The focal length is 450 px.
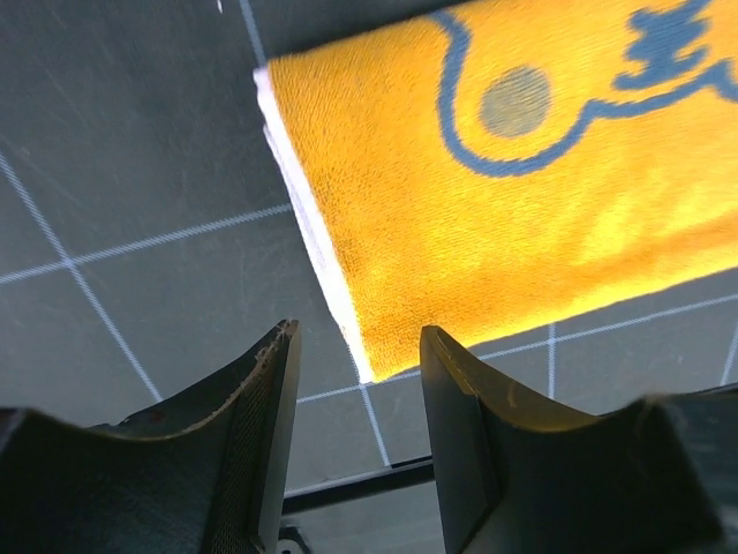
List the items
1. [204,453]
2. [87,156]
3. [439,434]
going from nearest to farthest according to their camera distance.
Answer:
[204,453], [439,434], [87,156]

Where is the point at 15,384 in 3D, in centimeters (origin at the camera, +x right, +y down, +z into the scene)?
(-17.4, 5.2, 22.0)

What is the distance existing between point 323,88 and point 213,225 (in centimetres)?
7.6

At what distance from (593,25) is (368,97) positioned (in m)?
0.080

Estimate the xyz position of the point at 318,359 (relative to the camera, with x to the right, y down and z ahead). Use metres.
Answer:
(-0.026, 0.041, 0.231)

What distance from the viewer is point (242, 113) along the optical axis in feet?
0.548

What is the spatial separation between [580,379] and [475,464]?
0.210m

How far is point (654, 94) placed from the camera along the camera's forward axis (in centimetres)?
16.3

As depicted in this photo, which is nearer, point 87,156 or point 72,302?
point 87,156

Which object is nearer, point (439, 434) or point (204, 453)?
point (204, 453)

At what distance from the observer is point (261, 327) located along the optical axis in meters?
0.217

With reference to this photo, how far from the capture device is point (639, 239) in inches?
7.49

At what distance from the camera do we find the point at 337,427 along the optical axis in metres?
0.259

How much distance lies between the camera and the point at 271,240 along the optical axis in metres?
0.194

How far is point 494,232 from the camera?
0.183 meters

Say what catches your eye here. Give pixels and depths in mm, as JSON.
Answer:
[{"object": "towel", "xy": [484, 219], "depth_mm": 180}]

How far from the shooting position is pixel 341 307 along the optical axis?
0.189 meters

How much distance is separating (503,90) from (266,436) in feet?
0.438
